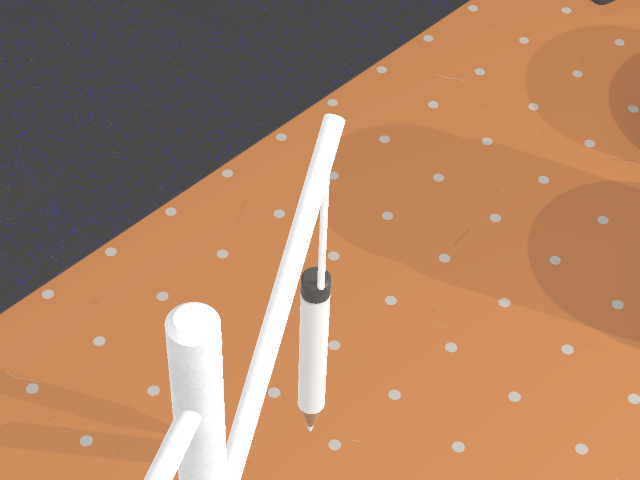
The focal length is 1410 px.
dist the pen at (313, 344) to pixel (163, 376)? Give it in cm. 12.0 cm
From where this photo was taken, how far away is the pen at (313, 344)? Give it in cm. 49.8 cm
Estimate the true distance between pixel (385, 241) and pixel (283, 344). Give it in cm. 7.6 cm
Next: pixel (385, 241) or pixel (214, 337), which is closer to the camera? Pixel (214, 337)
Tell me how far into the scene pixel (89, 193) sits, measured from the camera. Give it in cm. 162.3 cm
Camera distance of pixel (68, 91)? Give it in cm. 173.4 cm
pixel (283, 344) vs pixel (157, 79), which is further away Pixel (157, 79)
